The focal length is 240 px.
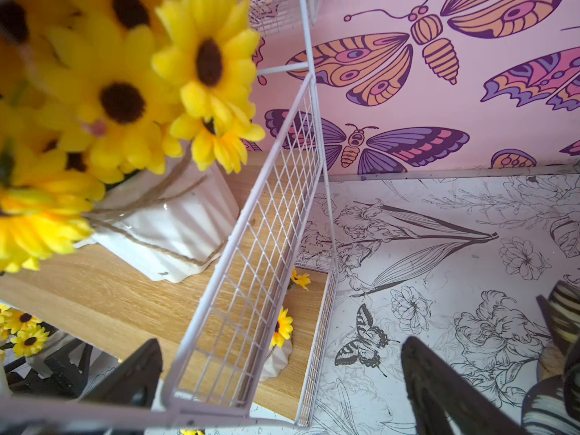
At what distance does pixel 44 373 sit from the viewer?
323mm

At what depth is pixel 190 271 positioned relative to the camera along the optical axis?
0.568 ft

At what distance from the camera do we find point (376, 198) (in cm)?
49.2

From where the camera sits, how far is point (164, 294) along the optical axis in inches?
6.92

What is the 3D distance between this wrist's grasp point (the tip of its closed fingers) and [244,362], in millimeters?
53

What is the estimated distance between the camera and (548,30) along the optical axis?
330mm

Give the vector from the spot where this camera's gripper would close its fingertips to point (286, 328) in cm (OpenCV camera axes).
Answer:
(-0.2, 6.1, 16.5)

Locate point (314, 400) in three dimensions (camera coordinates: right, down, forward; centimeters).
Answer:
(3.2, 22.4, 32.6)

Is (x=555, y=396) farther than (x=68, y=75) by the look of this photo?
Yes

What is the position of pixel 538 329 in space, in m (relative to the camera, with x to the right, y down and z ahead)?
(0.313, 0.132, 0.324)

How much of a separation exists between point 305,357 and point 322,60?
42.7 cm

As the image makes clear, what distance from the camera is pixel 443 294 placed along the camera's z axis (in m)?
0.37

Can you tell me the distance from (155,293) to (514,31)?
0.52 metres

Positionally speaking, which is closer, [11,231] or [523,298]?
[11,231]

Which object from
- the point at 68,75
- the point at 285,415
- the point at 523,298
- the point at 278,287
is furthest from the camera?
the point at 523,298

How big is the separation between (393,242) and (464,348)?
0.17 metres

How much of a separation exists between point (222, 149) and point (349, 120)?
43.0 centimetres

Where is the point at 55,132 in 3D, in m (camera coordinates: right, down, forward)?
(-0.064, -0.022, 0.063)

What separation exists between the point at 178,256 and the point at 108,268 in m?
0.10

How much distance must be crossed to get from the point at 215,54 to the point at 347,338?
14.75 inches

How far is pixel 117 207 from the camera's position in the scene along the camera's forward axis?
122mm

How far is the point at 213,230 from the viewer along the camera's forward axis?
0.17m

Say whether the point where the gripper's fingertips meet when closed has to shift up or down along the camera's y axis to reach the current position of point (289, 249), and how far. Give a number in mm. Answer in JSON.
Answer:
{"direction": "up", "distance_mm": 27}

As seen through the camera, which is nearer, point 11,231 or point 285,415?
point 11,231

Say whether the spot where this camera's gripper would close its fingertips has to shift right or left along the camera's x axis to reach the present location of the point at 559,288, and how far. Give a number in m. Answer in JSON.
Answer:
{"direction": "right", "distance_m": 0.169}

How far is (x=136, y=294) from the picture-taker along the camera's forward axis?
0.18 meters

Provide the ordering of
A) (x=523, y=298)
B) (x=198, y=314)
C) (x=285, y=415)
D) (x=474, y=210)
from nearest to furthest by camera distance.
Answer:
(x=198, y=314) → (x=285, y=415) → (x=523, y=298) → (x=474, y=210)
